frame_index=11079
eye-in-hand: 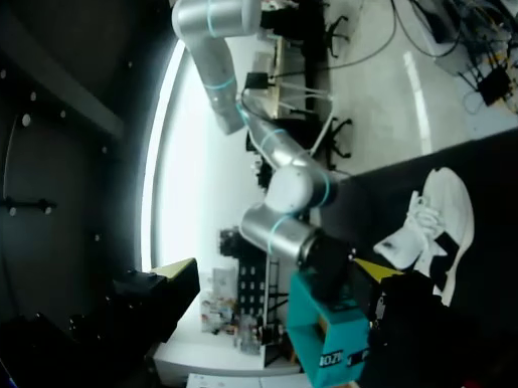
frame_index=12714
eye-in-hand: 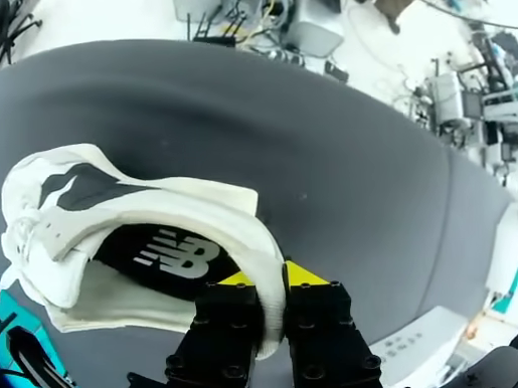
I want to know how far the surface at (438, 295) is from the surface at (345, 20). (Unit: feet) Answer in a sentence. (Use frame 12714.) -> I get 5.3 feet.
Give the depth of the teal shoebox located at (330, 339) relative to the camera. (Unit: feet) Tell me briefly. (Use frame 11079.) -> Depth: 1.4 feet.
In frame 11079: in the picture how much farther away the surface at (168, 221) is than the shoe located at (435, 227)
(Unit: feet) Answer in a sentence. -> The surface at (168, 221) sits 9.4 feet further back.
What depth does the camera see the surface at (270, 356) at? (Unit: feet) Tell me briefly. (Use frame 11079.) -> Depth: 9.3 feet.
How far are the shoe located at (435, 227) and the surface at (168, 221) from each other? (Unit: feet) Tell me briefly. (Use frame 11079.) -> Around 11.0 feet, point to point.
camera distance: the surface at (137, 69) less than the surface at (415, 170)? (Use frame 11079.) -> No.
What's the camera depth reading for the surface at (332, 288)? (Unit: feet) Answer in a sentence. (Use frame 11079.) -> It's about 1.1 feet away.
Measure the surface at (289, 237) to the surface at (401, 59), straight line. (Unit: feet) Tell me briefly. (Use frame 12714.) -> Close to 5.9 feet.
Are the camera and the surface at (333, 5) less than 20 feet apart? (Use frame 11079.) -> Yes.
